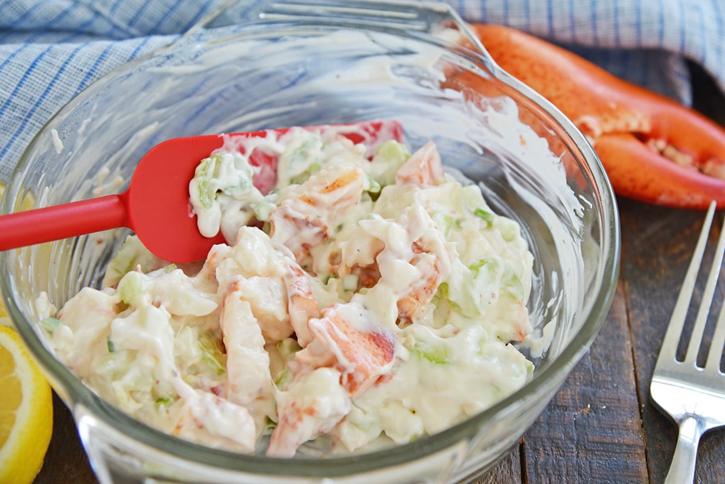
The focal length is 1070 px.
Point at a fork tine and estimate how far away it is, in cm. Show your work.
Pixel: (686, 293)
Endpoints: (658, 364), (713, 201)
Span in the image = √((713 - 658)² + (364 - 201)²) = 172 px
Physical span ≈ 5.0 cm
Distance from the camera = focal length · physical span / span in the image = 1070 · 5.0 / 172 = 31.1 cm
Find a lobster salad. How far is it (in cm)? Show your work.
Pixel: (312, 303)
Endpoints: (51, 346), (529, 263)
Span in the image = √((529 - 51)² + (346 - 263)²) = 485 px
Physical span ≈ 12.1 cm
Distance from the camera = focal length · physical span / span in the image = 1070 · 12.1 / 485 = 26.7 cm
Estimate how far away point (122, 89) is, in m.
0.311
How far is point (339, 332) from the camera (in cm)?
25.8
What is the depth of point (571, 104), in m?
0.365
